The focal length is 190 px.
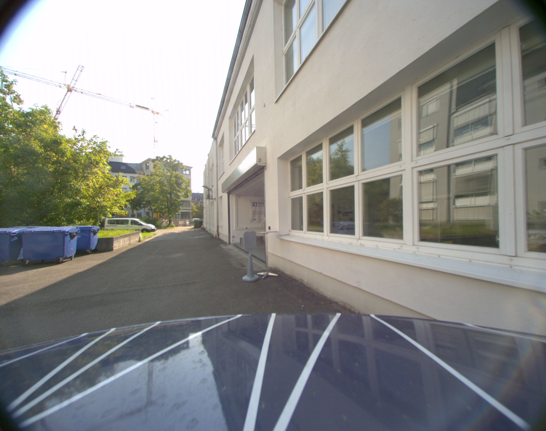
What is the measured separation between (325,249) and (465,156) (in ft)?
12.3

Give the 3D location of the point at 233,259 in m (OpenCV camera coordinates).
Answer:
(-1.76, 1.80, 8.33)

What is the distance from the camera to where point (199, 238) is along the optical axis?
17466 mm

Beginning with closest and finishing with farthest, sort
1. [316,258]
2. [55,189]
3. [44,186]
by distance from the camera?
[316,258] < [44,186] < [55,189]

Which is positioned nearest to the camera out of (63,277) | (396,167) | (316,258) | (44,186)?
(316,258)

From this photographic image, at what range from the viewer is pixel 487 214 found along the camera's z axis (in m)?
6.42

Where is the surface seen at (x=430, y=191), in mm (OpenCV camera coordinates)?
(6389, -1072, 7848)

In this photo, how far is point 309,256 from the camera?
12.2 ft

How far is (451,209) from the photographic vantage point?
7247 millimetres

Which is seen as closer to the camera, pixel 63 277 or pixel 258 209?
pixel 63 277

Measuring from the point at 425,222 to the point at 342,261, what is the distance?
129 cm

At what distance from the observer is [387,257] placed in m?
2.60

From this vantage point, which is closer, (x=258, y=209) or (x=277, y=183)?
(x=277, y=183)

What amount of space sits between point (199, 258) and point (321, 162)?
7.08m

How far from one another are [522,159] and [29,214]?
17.1 meters

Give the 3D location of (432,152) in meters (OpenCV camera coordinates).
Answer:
(3.22, -1.33, 3.90)

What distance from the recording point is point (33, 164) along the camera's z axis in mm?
9160

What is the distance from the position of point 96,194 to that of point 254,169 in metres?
11.9

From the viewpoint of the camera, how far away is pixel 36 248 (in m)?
6.74

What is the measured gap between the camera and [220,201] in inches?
609

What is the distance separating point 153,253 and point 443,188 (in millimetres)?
13506

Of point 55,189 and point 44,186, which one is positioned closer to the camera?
point 44,186

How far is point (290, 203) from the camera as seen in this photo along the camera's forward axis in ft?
16.7
